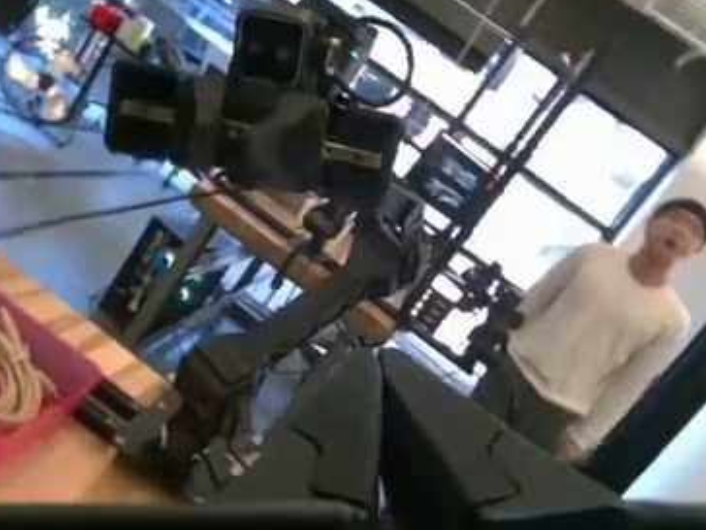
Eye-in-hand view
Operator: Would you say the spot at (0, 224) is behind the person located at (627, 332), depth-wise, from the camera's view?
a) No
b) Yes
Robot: b)
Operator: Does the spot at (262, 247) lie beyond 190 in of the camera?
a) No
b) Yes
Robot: a)
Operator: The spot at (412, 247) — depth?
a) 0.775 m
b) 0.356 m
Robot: a)
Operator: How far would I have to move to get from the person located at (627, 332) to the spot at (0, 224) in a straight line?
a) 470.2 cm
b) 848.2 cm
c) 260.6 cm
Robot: c)
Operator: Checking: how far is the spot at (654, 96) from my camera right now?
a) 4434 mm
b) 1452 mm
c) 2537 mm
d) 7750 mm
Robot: a)
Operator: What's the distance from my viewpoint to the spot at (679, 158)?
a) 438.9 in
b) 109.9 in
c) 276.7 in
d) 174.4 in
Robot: d)
